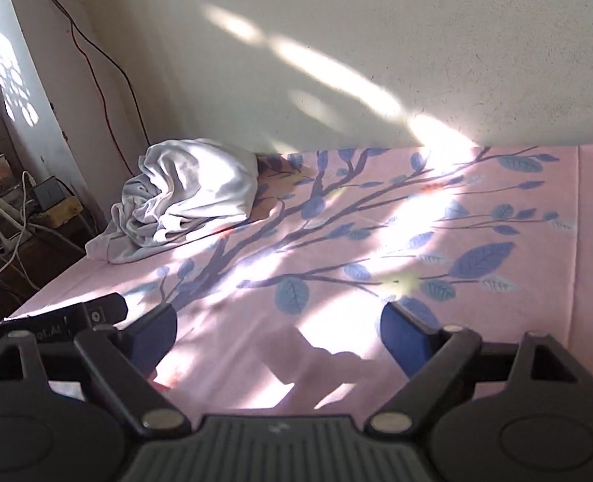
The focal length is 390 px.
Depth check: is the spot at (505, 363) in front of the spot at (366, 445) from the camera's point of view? No
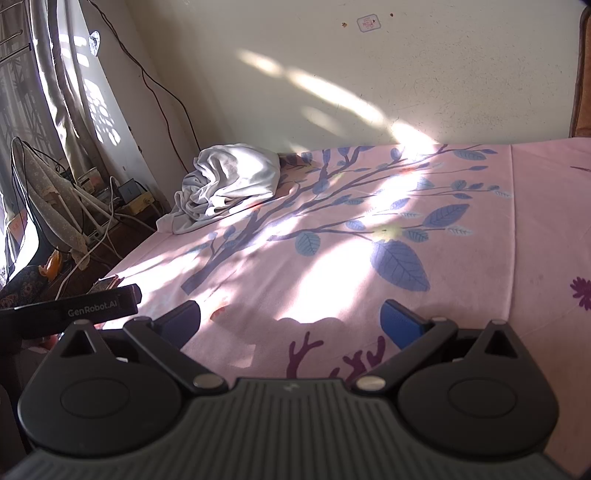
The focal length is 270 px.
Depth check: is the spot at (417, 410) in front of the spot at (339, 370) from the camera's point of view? Yes
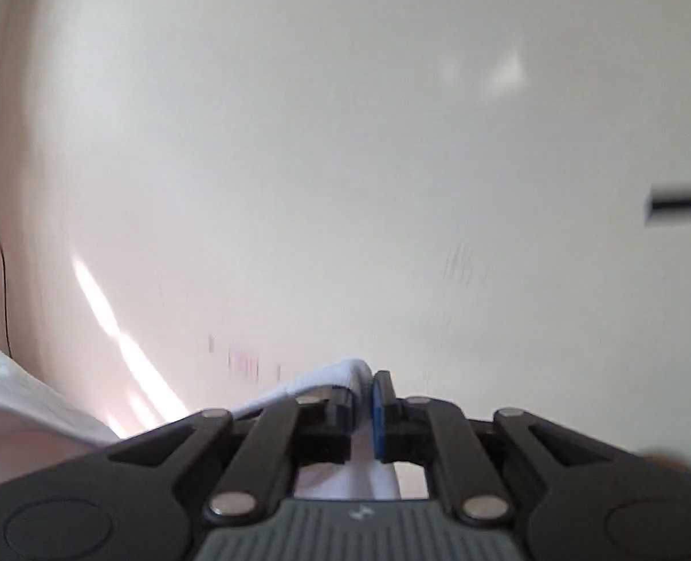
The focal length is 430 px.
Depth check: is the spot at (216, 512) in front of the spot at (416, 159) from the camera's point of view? Yes
